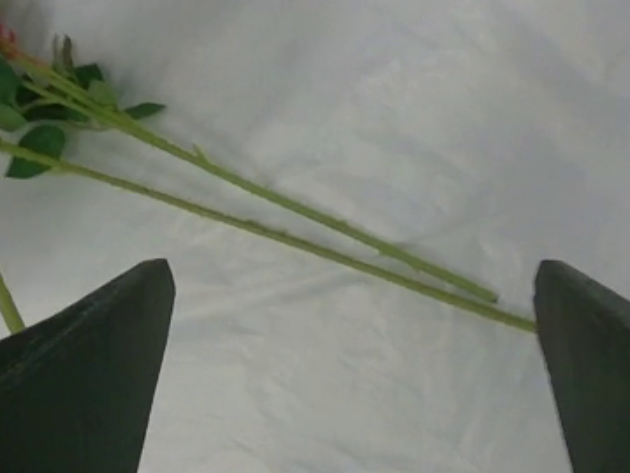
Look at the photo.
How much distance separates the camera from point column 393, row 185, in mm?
Roughly 373 mm from the viewpoint.
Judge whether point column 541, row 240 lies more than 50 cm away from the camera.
No
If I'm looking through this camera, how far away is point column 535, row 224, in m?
Around 0.352 m.
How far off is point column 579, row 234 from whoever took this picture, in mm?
Maybe 346 mm.
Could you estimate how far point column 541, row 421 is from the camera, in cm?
Looks like 33.9 cm.
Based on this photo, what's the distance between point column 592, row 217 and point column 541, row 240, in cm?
Around 2.8 cm, point to point.
